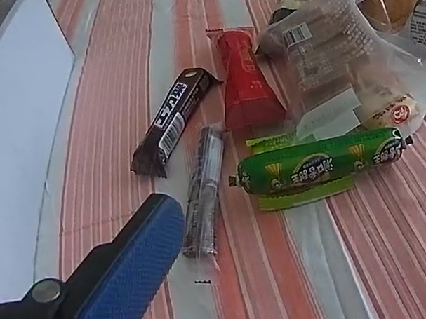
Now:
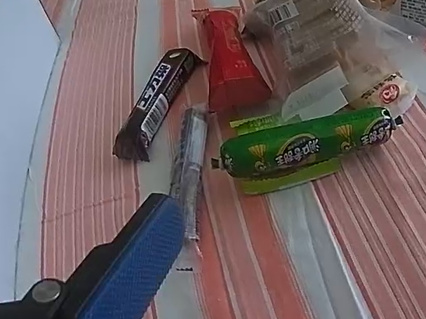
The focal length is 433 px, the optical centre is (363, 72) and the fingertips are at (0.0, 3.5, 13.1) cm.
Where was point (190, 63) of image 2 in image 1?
[205, 82]
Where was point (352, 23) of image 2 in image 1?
[364, 46]
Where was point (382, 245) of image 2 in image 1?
[393, 259]
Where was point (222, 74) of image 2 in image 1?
[237, 94]
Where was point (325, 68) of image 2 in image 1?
[339, 89]
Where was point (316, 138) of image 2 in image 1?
[330, 157]
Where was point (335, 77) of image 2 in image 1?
[348, 98]
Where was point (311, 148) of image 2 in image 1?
[325, 167]
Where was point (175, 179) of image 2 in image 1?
[193, 195]
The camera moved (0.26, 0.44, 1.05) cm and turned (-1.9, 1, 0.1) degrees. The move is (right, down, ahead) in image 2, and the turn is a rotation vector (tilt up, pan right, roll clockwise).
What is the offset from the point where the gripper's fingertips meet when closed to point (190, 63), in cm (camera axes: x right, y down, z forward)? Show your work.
Match in image 1: (205, 82)
Lens distortion: too large to triangulate
Estimated depth ~ 31.5 cm
Right of the camera ~ -13.3 cm
Down from the camera ~ -0.7 cm
From the fingertips = (right, down, depth) - fingertips = (-13.3, -0.7, 31.5) - (0.0, 3.5, 13.1) = (-13.3, -4.2, 18.4) cm
Is that point where the fingertips would close? no
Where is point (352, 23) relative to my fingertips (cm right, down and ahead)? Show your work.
Match in image 1: (364, 46)
Lens distortion: small
Corrected for the turn = (364, 46) rotated by (1.9, -1, -0.1) degrees = (356, 32)
Disparity in y = 32 - 23 = 9 px, too small to triangulate
Estimated depth ~ 27.0 cm
Right of the camera = (x - centre x) * depth / focal length = (352 - 363) * 27.0 / 433 = -0.7 cm
Down from the camera = (y - centre y) * depth / focal length = (23 - 72) * 27.0 / 433 = -3.1 cm
From the fingertips = (right, down, depth) - fingertips = (-0.7, -3.1, 27.0) - (0.0, 3.5, 13.1) = (-0.7, -6.6, 13.9) cm
Is that point where the fingertips would close? no
